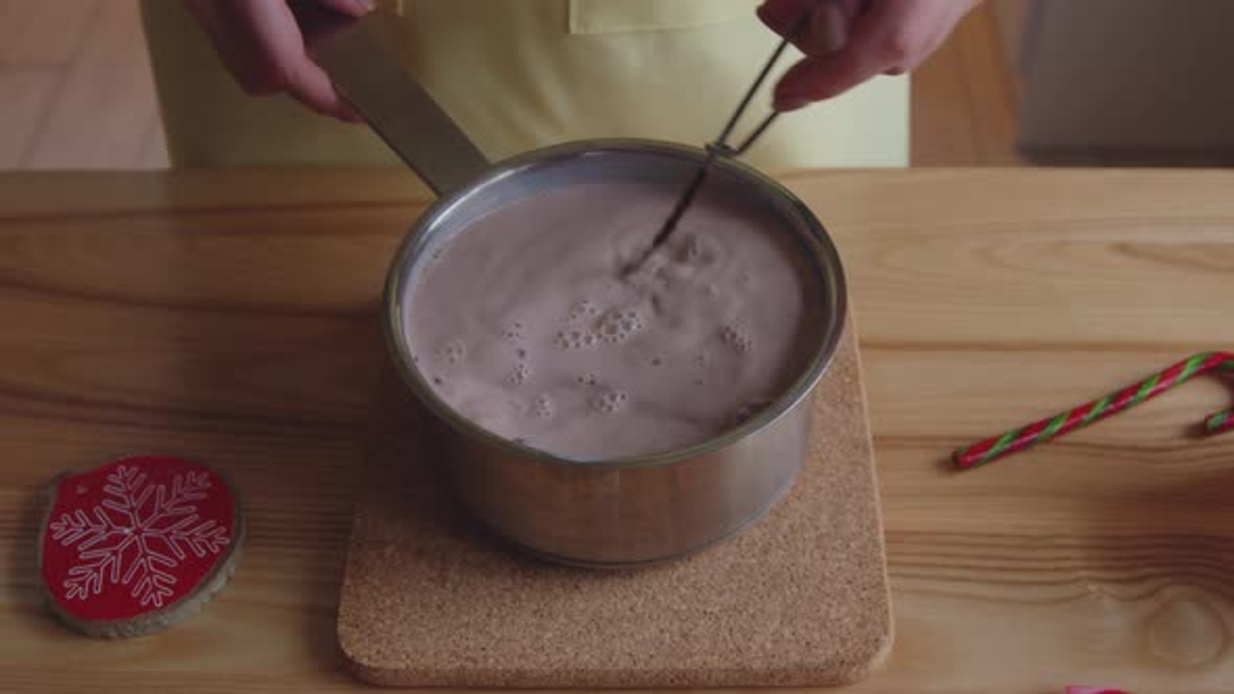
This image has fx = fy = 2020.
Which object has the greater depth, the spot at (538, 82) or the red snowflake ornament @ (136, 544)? The spot at (538, 82) is farther.
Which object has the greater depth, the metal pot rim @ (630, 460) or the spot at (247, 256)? The spot at (247, 256) is farther.
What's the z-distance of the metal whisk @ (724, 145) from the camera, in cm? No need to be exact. Its depth is about 78 cm.
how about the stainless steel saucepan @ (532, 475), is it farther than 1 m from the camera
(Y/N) N
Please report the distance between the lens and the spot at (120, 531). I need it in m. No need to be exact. It's about 0.77 m away.
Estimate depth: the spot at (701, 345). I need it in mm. Roughly 751 mm from the viewpoint.
